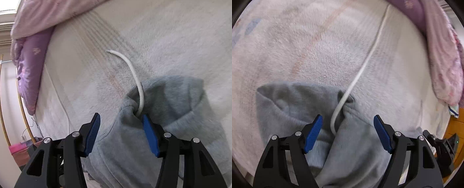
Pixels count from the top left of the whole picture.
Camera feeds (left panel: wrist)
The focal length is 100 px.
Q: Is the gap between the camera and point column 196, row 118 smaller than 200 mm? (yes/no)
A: yes
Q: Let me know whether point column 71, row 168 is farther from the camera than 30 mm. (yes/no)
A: yes
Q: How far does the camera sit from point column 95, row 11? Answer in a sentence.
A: Point column 95, row 11 sits about 188 mm away.
